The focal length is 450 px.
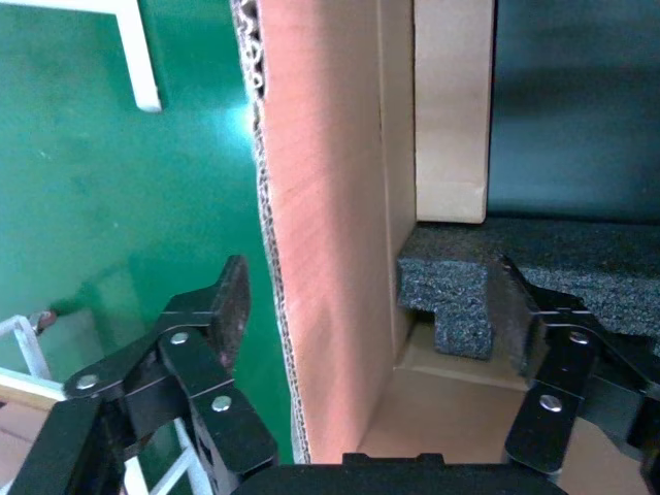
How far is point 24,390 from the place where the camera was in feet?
4.18

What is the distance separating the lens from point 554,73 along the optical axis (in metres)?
0.31

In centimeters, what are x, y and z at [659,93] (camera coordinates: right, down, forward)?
(21.5, -10.1, 29.1)

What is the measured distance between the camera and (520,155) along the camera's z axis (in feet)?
1.12

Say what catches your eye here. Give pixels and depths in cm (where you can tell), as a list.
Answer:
- small cardboard box (450, 113)
- foam (564, 278): 27.5 cm

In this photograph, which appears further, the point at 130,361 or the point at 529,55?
the point at 529,55

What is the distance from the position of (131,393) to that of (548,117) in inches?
12.84

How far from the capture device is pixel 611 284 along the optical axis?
263 millimetres

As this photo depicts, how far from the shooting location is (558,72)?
1.009ft

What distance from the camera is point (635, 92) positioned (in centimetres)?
29.5

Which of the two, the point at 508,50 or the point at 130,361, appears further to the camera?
the point at 508,50

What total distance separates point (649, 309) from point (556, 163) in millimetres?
125

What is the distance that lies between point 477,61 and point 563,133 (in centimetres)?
8.1

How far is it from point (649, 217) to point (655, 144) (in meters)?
0.05

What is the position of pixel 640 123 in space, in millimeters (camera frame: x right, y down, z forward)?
(210, -84, 301)

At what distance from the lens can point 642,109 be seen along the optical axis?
0.30 m

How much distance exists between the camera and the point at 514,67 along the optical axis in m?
0.32
